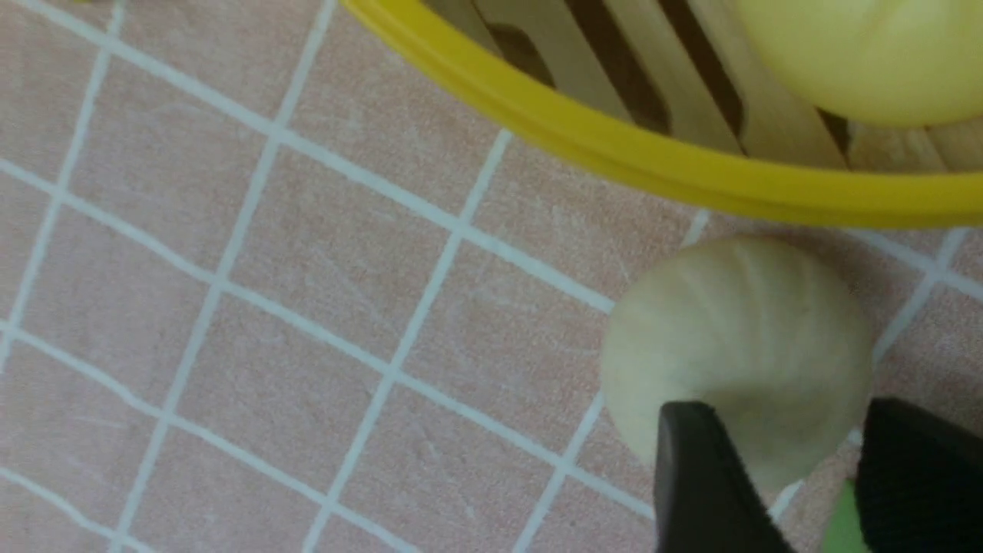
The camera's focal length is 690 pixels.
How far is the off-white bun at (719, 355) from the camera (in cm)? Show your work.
Physical span: about 5.0 cm
Edge pixels: (607, 328), (871, 393)
Span in the image = sqrt((871 - 607)^2 + (393 - 328)^2) = 272 px
Depth = focal length * physical span / span in the image = 690 * 5.0 / 272 = 12.7 cm
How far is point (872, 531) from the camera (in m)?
0.115
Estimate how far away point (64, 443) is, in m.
0.186
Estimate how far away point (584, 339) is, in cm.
15.9
